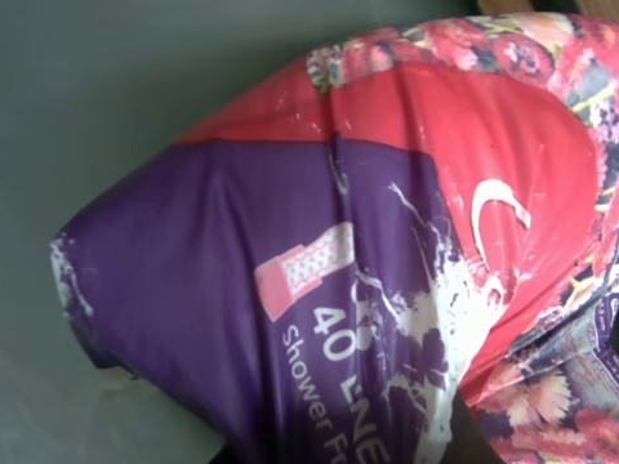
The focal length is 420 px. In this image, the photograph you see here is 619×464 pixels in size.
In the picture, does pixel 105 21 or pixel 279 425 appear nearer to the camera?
pixel 279 425

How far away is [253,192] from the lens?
0.07 m

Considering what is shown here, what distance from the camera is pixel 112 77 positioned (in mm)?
132

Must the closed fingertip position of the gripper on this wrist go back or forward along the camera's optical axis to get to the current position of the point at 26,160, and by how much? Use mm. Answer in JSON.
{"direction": "forward", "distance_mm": 34}

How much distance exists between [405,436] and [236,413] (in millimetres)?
26

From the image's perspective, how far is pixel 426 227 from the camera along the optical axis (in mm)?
66

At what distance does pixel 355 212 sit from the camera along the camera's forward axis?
0.07 m

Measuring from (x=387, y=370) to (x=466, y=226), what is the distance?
0.087 feet

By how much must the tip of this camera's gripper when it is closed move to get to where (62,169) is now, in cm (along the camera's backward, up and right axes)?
(-3.6, 5.3, -8.1)

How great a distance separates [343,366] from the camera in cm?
6.5

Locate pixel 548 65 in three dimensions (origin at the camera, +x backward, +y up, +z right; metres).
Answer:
(-0.075, 0.032, 0.045)

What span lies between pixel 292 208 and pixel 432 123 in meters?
0.03

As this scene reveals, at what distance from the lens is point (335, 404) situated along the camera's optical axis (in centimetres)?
6.5

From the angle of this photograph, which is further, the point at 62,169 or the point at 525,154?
the point at 62,169

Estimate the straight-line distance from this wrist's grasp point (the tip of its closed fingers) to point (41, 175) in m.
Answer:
0.11

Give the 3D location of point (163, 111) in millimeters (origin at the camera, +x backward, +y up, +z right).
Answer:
(-135, 38, -45)

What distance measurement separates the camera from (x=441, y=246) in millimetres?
65

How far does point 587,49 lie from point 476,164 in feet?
0.12

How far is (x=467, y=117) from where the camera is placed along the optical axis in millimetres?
69

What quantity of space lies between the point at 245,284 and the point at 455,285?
0.109ft

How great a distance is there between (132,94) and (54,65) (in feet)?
0.07

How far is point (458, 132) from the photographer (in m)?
0.07

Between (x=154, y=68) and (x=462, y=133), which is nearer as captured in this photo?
(x=462, y=133)

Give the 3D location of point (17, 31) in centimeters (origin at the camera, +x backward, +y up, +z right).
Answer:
(-12.6, 5.7, -8.2)

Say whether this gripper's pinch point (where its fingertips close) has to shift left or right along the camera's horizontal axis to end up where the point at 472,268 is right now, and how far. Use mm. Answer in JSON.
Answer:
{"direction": "right", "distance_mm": 19}
